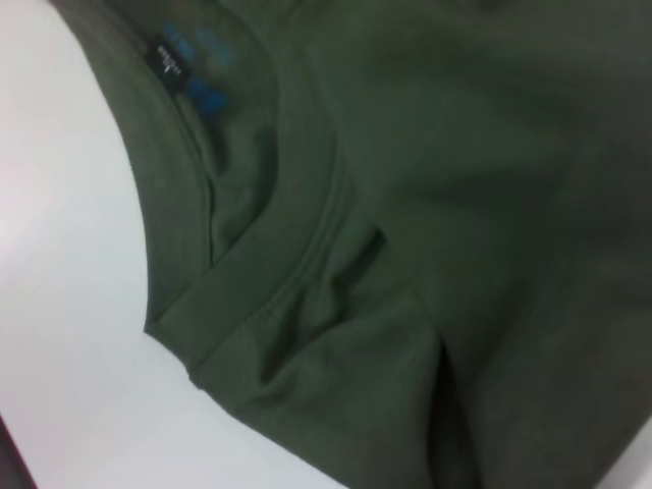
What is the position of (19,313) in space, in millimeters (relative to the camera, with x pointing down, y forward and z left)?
(25, 238, 119)

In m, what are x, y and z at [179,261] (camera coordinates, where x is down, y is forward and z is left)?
(0.005, 0.228, 0.056)

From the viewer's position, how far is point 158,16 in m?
0.23

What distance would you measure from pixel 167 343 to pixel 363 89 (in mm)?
115

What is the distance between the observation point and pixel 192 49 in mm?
232

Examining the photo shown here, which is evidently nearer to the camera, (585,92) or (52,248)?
(585,92)

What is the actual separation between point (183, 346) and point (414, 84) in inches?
4.84

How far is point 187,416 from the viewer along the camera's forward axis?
22.6 cm

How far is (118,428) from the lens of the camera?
0.23 meters

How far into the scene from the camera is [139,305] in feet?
0.76

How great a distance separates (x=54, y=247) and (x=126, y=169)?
0.04 meters

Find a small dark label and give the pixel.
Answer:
(168,61)

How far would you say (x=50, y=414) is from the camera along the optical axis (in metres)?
0.23

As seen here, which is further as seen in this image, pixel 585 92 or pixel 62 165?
pixel 62 165

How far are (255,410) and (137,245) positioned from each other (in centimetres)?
7.6

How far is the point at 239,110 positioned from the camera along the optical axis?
22.7 centimetres

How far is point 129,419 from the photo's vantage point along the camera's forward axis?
0.23m
